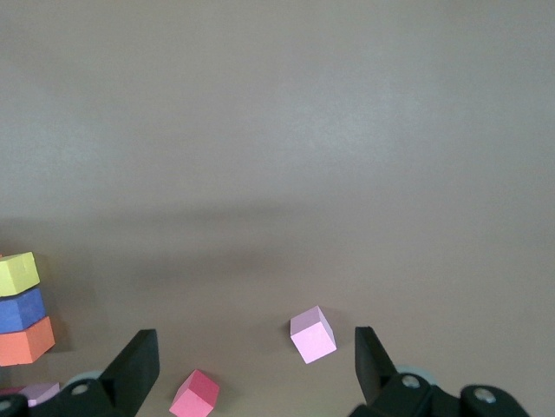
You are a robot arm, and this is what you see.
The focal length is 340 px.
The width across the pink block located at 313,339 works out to 0.068 meters.
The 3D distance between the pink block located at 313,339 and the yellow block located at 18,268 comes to 0.538 meters.
